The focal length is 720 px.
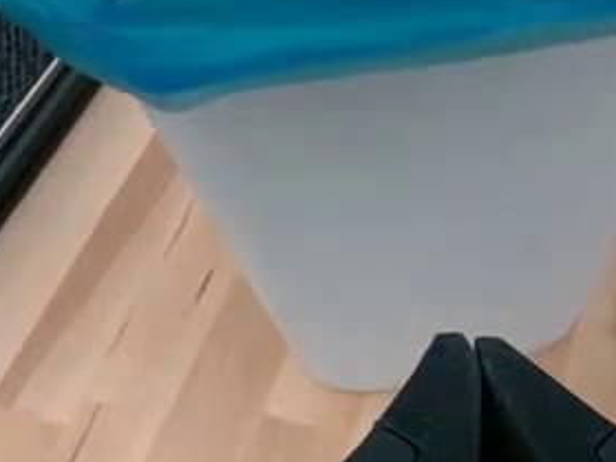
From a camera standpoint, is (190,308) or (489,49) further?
(190,308)

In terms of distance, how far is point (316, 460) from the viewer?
323 mm

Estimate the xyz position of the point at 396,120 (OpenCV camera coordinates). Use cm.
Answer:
(2.0, -2.4, 15.8)

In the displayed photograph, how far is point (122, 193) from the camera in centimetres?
42.6

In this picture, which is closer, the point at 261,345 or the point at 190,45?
the point at 190,45

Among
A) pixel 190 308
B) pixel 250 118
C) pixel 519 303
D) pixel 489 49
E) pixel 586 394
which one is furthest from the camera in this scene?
pixel 190 308

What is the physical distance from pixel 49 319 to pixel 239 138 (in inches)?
10.11

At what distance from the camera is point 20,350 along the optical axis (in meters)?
0.380

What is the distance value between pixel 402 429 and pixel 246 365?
0.289 meters

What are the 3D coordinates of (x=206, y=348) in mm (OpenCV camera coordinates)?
(-49, 58, 363)

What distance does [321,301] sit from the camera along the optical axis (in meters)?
0.242

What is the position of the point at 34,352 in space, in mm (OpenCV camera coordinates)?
(-134, 61, 378)

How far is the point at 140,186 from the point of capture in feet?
1.399

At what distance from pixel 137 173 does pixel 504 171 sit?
29.4 cm

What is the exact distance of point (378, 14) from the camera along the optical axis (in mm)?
127

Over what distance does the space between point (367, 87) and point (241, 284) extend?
24.2cm

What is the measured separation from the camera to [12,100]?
77.0 cm

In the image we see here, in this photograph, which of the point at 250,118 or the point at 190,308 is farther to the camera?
the point at 190,308

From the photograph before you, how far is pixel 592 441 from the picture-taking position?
0.221 ft

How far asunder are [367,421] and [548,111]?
0.679 feet

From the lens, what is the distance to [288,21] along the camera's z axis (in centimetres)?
12.8

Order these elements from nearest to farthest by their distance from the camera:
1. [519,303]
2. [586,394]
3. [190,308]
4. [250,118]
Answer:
1. [250,118]
2. [519,303]
3. [586,394]
4. [190,308]

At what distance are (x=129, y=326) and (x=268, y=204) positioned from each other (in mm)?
212
